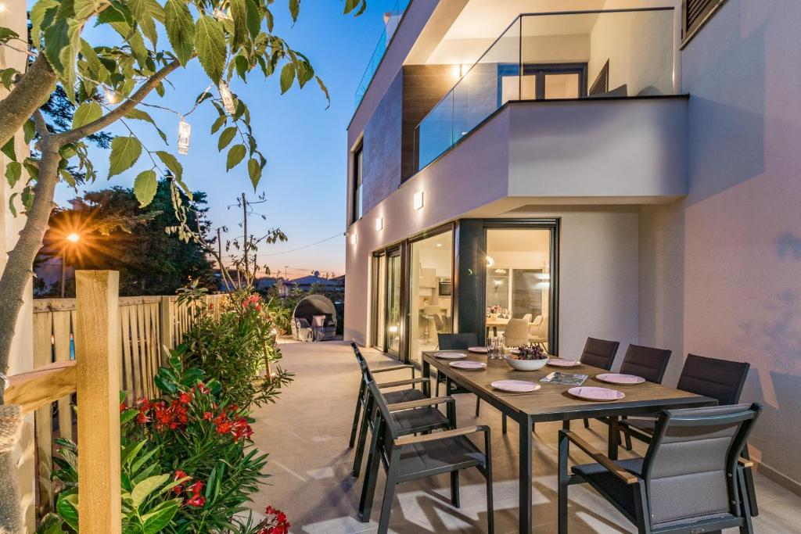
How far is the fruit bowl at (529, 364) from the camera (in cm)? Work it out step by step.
Endpoints: (505, 360), (547, 361)
Actual size ~ 30.9 cm
Apparent size = sqrt((547 - 505)**2 + (361 - 360)**2) = 42 px
Focal length ~ 420 px
Depth = focal length * actual size / apparent size = 420 * 30.9 / 42 = 309.0 cm
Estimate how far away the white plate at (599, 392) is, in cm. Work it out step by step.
Endpoints: (566, 392), (625, 395)
Actual size ~ 33.1 cm
Apparent size = sqrt((625 - 566)**2 + (395 - 392)**2) = 59 px
Depth = focal length * actual size / apparent size = 420 * 33.1 / 59 = 235.6 cm
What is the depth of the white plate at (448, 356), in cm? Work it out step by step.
Endpoints: (434, 356), (467, 355)
Actual size ~ 28.3 cm
Apparent size = sqrt((467 - 434)**2 + (356 - 355)**2) = 33 px
Depth = focal length * actual size / apparent size = 420 * 28.3 / 33 = 360.2 cm
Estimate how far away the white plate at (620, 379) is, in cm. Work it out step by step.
Endpoints: (595, 377), (645, 381)
Actual size ~ 33.0 cm
Apparent size = sqrt((645 - 595)**2 + (381 - 377)**2) = 50 px
Depth = focal length * actual size / apparent size = 420 * 33.0 / 50 = 277.2 cm
